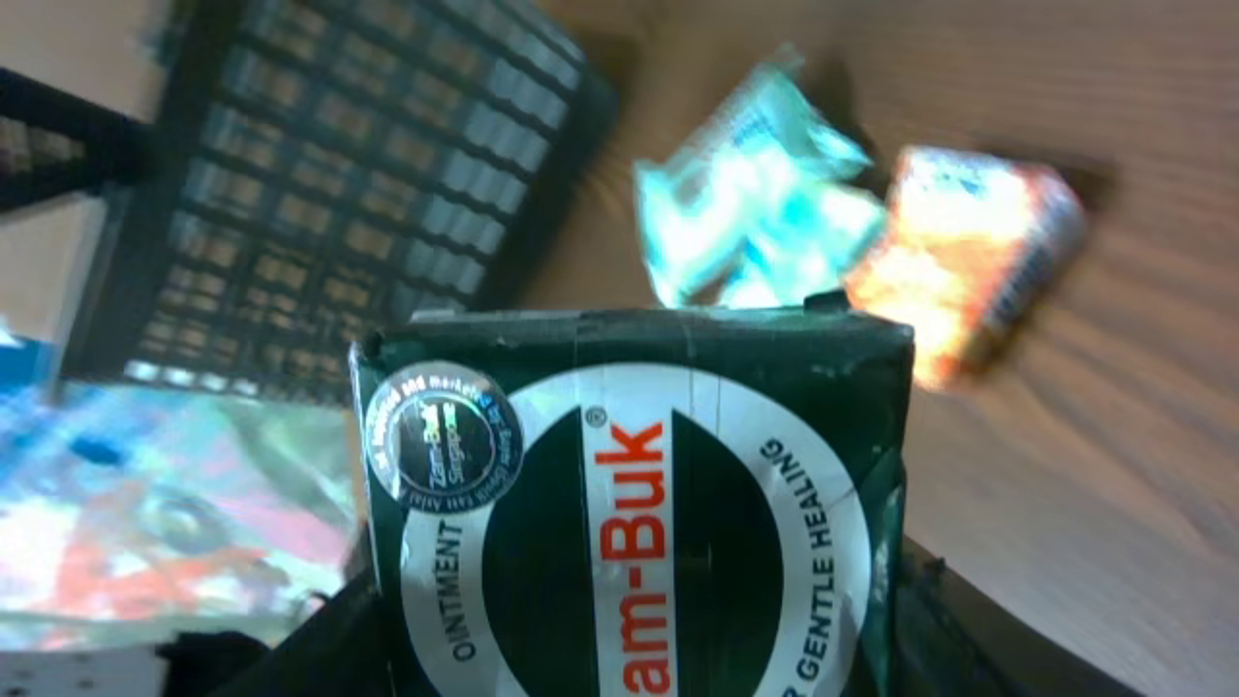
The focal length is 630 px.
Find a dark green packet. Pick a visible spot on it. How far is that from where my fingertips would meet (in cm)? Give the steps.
Where the fingertips would meet: pixel (612, 576), depth ≈ 9.5 cm
Dark green packet: pixel (634, 467), depth ≈ 7.2 cm
Forward = object depth − fingertip depth = 7.2 − 9.5 = -2.3 cm
Right of the fingertips ≈ 0.2 cm
Down from the fingertips ≈ -2.1 cm
Total distance = √(forward² + right² + down²) = √((-2.3)² + 0.2² + (-2.1)²) = 3.1 cm
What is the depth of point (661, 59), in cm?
46.1
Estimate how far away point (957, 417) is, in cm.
21.5
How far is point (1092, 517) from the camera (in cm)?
17.6
